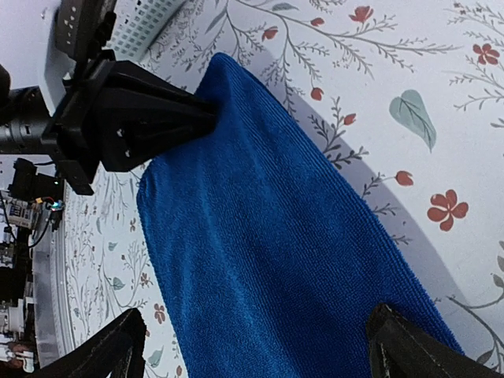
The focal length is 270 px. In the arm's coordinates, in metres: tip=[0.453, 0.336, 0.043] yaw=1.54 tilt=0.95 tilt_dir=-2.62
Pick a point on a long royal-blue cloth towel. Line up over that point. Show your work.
Long royal-blue cloth towel: at (273, 260)
Going straight down, the gripper lands at: (294, 314)
Gap right in the picture ≈ -0.011 m
Gap up in the picture ≈ 0.027 m
Picture right, in the arm's axes = (cos(yaw), sin(yaw)) = (cos(1.54), sin(1.54)) = (0.031, 1.000)
Picture up, in the arm's axes = (-sin(yaw), cos(yaw)) = (-1.000, 0.031)
Move = gap right * picture right + gap up * picture up = -0.011 * (0.031, 1.000) + 0.027 * (-1.000, 0.031) = (-0.027, -0.010) m
Goal = tip + move = (0.453, 0.336) + (-0.027, -0.010) = (0.426, 0.326) m
Distance to move = sqrt((-0.027)^2 + (-0.010)^2) = 0.029 m
Lined up before the move (within 0.02 m)? 0.029 >= 0.02, so no
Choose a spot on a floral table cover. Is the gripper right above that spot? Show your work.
Floral table cover: at (392, 84)
Going straight down, the gripper lands at: (294, 314)
Gap right in the picture ≈ 0.064 m
Gap up in the picture ≈ 0.104 m
Picture right, in the arm's axes = (cos(yaw), sin(yaw)) = (cos(1.54), sin(1.54)) = (0.031, 1.000)
Picture up, in the arm's axes = (-sin(yaw), cos(yaw)) = (-1.000, 0.031)
Move = gap right * picture right + gap up * picture up = 0.064 * (0.031, 1.000) + 0.104 * (-1.000, 0.031) = (-0.102, 0.067) m
Goal = tip + move = (0.453, 0.336) + (-0.102, 0.067) = (0.351, 0.403) m
Distance to move = sqrt((-0.102)^2 + 0.067^2) = 0.122 m
Lined up (within 0.02 m)? 0.122 >= 0.02, so no
